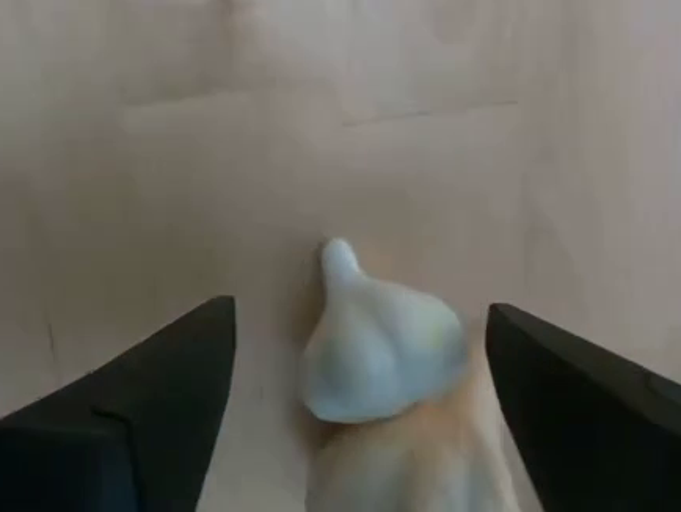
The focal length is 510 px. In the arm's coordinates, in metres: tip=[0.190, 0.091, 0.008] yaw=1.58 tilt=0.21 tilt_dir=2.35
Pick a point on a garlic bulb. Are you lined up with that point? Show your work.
Garlic bulb: at (375, 351)
Going straight down, the gripper lands at: (367, 319)
Gap right in the picture: about -0.001 m
Gap up in the picture: about -0.002 m
Picture right, in the arm's axes = (cos(yaw), sin(yaw)) = (cos(1.58), sin(1.58)) = (-0.009, 1.000)
Picture up, in the arm's axes = (-sin(yaw), cos(yaw)) = (-1.000, -0.009)
Move = gap right * picture right + gap up * picture up = -0.001 * (-0.009, 1.000) + (-0.002) * (-1.000, -0.009) = (0.002, -0.001) m
New position = tip + move = (0.190, 0.091) + (0.002, -0.001) = (0.192, 0.090) m
Length of the move = sqrt(0.002^2 + (-0.001)^2) = 0.002 m
Lined up (within 0.02 m)? 0.002 < 0.02, so yes
